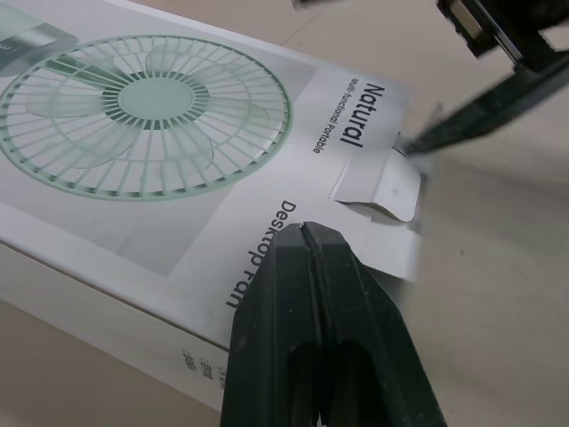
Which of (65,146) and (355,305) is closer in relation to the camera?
(355,305)

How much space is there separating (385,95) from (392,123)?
20 mm

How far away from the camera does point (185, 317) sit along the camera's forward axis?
0.293ft

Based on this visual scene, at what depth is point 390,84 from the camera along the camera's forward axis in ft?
0.554

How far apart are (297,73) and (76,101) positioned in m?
0.096

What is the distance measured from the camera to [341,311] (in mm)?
62

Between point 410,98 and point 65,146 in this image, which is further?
point 410,98

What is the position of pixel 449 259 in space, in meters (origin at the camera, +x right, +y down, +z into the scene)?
(0.098, 0.027, 0.204)

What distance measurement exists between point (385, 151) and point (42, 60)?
152mm

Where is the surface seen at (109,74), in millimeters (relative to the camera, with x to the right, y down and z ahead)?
(-75, -60, 147)

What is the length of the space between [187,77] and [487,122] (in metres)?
0.126

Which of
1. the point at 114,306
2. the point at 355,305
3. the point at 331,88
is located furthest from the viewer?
the point at 331,88

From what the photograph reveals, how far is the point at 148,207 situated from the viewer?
4.19 inches

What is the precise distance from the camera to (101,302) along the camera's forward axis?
0.323 feet

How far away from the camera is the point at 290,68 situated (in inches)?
6.67

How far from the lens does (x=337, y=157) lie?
134 mm

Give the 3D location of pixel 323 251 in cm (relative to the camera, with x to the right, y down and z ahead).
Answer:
(0.9, 0.8, 8.0)

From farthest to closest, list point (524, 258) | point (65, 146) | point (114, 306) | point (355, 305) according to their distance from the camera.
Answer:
point (524, 258) > point (65, 146) > point (114, 306) > point (355, 305)

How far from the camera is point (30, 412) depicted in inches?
5.23

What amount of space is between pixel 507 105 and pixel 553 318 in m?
0.128

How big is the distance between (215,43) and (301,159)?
0.299 ft

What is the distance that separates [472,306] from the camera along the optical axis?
0.186 meters

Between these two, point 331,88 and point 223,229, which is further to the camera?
point 331,88
